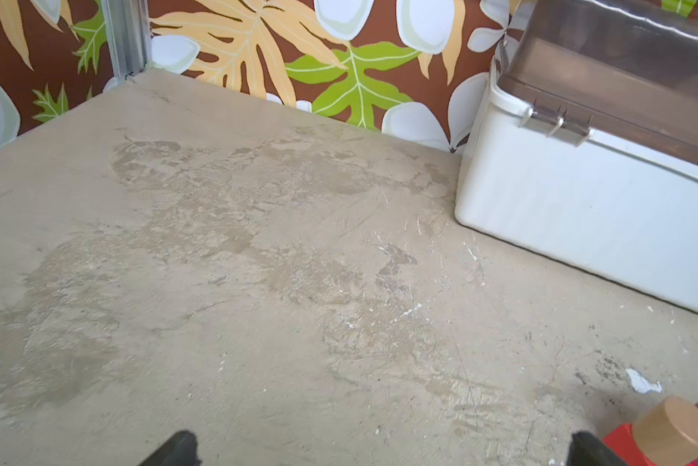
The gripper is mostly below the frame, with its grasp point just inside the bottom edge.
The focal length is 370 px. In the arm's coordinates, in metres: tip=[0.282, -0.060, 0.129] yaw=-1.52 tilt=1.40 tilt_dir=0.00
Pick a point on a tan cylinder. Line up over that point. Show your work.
Tan cylinder: at (675, 435)
Where the gripper would land: below the picture
Offset right in the picture ≈ 0.187 m
Offset up in the picture ≈ 0.060 m
Picture right, in the arm's axes = (cos(yaw), sin(yaw)) = (cos(-1.52), sin(-1.52)) = (0.051, -0.999)
Picture up, in the arm's axes = (-sin(yaw), cos(yaw)) = (0.999, 0.051)
Move = offset right × picture right + offset up × picture up = 0.187 × (0.051, -0.999) + 0.060 × (0.999, 0.051) = (0.069, -0.184) m
New position = tip + move = (0.282, -0.060) + (0.069, -0.184) = (0.351, -0.244) m
Length of the move = √(0.069² + (-0.184)²) = 0.197 m
Lined up already (within 0.02 m)? 0.197 ≥ 0.02, so no
